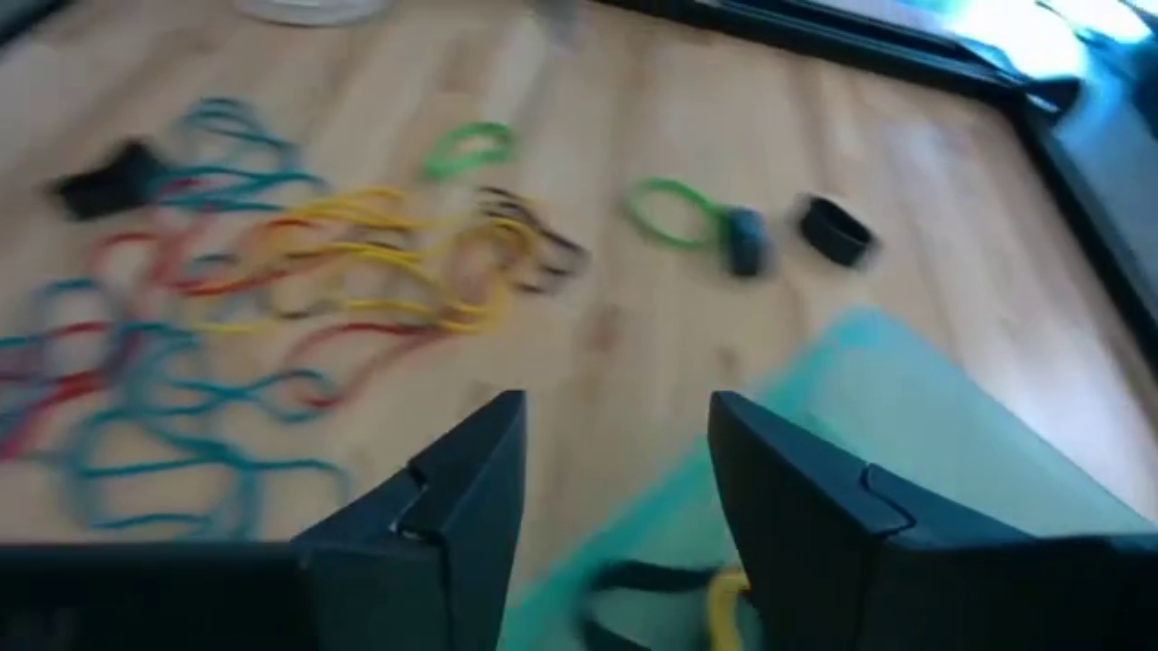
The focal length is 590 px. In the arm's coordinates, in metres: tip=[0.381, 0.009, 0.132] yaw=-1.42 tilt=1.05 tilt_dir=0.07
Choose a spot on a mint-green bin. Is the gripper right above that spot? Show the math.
Mint-green bin: at (874, 391)
Spot straight below the gripper: (550, 611)
Offset right in the picture ≈ 0.170 m
Offset up in the picture ≈ 0.115 m
Picture right, in the arm's axes = (cos(yaw), sin(yaw)) = (cos(-1.42), sin(-1.42)) = (0.150, -0.989)
Picture up, in the arm's axes = (-sin(yaw), cos(yaw)) = (0.989, 0.150)
Move = offset right × picture right + offset up × picture up = 0.170 × (0.150, -0.989) + 0.115 × (0.989, 0.150) = (0.139, -0.151) m
Goal = tip + move = (0.381, 0.009) + (0.139, -0.151) = (0.520, -0.142) m
Length of the move = √(0.139² + (-0.151)²) = 0.205 m
Lined up (within 0.02 m)? 0.205 ≥ 0.02, so no
